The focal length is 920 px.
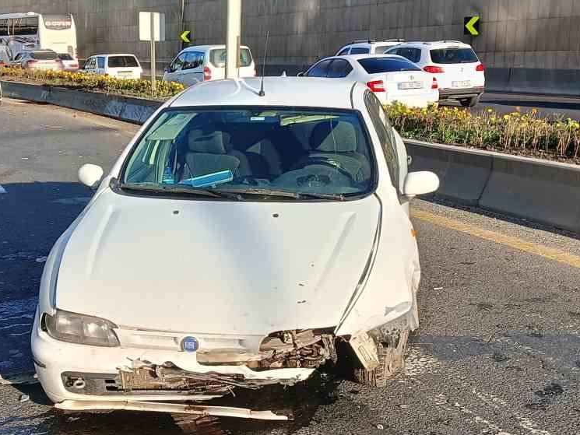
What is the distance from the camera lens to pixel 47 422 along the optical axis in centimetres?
435

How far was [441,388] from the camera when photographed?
15.8 ft

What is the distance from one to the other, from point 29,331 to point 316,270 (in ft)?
7.47

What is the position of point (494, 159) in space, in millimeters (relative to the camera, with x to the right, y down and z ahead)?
(2230, -626, 10259)

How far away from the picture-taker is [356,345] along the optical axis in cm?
411

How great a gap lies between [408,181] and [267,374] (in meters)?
2.01

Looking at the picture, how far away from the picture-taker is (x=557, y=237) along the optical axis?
28.9 feet

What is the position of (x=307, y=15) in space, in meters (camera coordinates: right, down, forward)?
(0.83, -9.64, 44.58)

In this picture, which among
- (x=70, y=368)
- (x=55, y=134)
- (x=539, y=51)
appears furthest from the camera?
(x=539, y=51)

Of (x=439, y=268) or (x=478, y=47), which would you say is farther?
(x=478, y=47)

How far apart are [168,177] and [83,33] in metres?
59.0

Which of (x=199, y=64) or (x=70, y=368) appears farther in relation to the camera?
(x=199, y=64)

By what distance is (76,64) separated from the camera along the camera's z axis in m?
43.1

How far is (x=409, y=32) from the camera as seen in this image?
40.0 metres

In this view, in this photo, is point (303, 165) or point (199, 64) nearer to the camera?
point (303, 165)

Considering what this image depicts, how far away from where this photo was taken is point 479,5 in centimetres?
3660

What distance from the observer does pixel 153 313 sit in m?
4.03

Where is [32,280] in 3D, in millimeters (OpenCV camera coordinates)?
(-1990, 486, 7000)

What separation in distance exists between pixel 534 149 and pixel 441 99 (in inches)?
458

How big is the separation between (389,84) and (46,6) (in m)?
50.3

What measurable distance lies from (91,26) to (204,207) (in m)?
58.7

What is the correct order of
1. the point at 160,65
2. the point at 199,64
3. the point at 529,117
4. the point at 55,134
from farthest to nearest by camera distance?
1. the point at 160,65
2. the point at 199,64
3. the point at 55,134
4. the point at 529,117

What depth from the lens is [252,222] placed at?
15.7 ft
